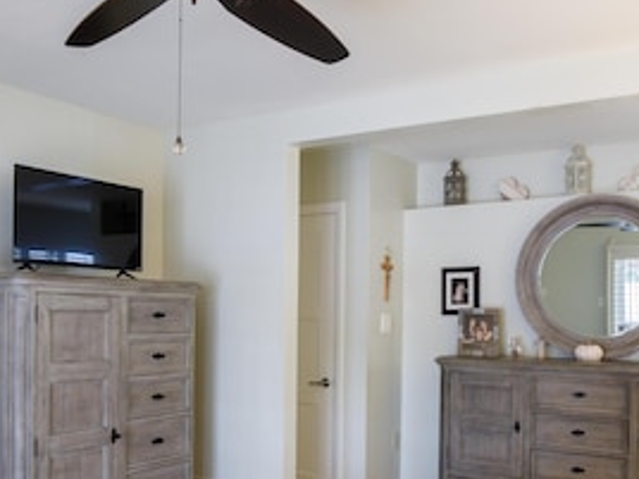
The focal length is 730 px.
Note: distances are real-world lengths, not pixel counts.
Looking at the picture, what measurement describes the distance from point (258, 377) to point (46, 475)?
125cm

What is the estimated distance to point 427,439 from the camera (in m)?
4.76

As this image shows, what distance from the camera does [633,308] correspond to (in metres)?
4.14

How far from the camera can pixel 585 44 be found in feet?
9.49

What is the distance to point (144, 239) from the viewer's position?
420 centimetres

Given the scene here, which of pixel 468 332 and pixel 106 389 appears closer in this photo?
pixel 106 389

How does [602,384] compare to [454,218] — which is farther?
[454,218]

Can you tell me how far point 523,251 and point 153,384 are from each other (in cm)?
235

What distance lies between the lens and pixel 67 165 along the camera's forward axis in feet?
12.5

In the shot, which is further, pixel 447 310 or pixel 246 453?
pixel 447 310

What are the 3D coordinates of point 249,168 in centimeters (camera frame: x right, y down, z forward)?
(-38, -37, 400)

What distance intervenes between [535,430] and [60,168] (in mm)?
2794

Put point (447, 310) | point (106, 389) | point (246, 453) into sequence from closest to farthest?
point (106, 389), point (246, 453), point (447, 310)

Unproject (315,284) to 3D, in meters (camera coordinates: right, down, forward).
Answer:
(-0.02, 0.31, 4.79)

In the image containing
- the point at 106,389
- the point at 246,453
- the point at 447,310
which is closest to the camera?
the point at 106,389

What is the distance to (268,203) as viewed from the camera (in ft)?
12.9

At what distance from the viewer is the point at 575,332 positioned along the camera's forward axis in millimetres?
4269

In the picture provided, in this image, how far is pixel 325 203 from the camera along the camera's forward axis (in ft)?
15.7

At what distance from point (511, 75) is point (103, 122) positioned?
2.12 m

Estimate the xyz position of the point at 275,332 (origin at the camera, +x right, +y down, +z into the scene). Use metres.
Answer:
(-0.23, 0.50, 3.84)

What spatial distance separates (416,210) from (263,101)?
165cm

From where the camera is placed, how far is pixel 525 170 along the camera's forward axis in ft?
15.3

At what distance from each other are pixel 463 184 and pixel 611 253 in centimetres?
105
